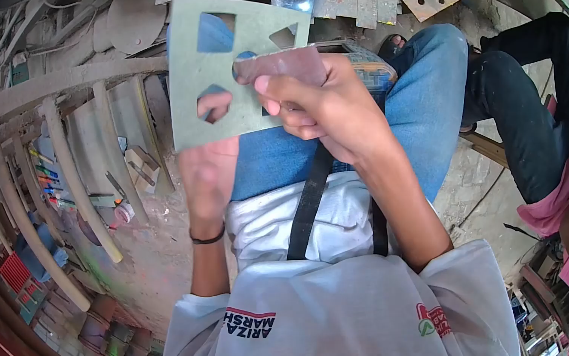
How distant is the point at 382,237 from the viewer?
11.05 inches

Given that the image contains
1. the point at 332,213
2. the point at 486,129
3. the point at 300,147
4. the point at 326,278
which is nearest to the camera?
the point at 326,278

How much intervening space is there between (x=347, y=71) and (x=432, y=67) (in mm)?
235

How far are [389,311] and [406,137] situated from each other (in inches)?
9.18

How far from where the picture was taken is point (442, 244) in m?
0.221

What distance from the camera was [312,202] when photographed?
0.903 feet

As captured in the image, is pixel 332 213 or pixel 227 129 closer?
pixel 227 129

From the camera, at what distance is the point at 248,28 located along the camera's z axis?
161 millimetres

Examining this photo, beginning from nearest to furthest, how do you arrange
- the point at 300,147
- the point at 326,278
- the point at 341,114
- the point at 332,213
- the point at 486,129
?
the point at 341,114 → the point at 326,278 → the point at 332,213 → the point at 300,147 → the point at 486,129

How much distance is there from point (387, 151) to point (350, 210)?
119mm

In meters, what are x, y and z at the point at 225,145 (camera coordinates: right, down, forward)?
(-0.060, -0.032, 0.229)

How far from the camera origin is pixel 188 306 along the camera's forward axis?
0.280m

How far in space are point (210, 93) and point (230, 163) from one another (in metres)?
0.094

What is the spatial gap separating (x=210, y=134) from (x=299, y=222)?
14.9cm

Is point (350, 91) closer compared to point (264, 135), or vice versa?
point (350, 91)

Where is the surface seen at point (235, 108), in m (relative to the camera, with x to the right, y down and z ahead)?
(-0.042, -0.060, 0.192)

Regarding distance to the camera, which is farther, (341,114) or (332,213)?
(332,213)

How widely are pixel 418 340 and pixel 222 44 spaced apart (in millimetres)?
300

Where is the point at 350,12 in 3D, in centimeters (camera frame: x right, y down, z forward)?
(14.8, -39.6, 43.2)

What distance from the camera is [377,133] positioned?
0.161 meters

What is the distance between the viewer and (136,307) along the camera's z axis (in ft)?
5.947

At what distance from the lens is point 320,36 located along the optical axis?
2.340 ft

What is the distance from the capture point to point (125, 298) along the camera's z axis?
180.7cm
